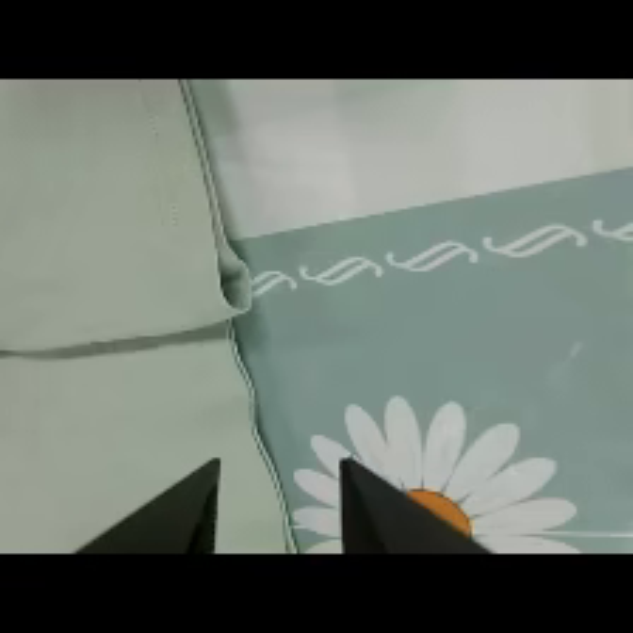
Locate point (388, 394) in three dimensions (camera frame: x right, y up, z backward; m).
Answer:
(0.050, -0.019, -0.284)

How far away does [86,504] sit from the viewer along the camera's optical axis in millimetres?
369

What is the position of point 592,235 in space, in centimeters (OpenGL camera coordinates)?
(11.5, 4.2, -23.5)

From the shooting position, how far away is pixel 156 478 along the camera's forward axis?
344mm

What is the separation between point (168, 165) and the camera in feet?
0.918

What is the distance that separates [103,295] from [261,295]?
0.083 m

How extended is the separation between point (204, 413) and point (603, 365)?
6.99 inches

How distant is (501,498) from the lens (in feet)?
0.925

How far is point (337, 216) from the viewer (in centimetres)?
26.3

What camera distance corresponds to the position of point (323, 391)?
0.965 feet

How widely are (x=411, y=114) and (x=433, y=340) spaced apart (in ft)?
0.293

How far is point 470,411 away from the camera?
10.78 inches

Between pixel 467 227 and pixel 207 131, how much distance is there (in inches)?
4.43

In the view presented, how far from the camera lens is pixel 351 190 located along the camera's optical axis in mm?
258

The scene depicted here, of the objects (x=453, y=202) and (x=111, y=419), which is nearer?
(x=453, y=202)

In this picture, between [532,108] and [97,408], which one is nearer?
[532,108]

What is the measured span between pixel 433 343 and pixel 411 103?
0.095 meters

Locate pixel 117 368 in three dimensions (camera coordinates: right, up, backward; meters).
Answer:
(-0.080, -0.009, -0.329)

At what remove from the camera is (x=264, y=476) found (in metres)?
0.321

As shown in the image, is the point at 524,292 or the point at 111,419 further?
the point at 111,419
